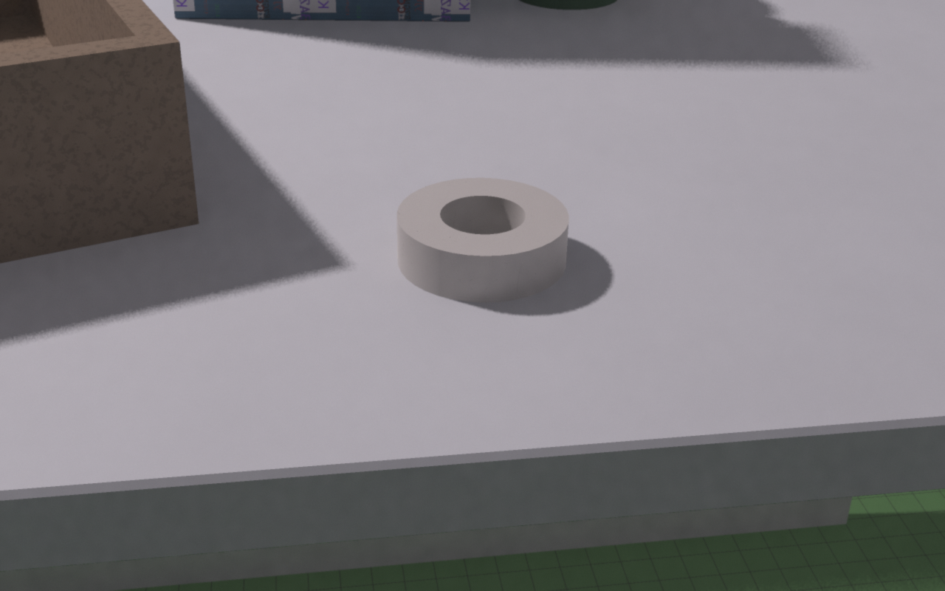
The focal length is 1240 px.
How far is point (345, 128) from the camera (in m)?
0.58
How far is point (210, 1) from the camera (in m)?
0.70
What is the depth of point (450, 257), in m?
0.44
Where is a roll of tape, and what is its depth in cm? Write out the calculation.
Position in the image: (482, 256)
Opposite edges: (397, 240), (567, 240)
Size in the image = 567 - 397 = 170 px
True size: about 6.2 cm
Distance from the camera = focal length * true size / size in the image = 1240 * 6.2 / 170 = 45.2 cm
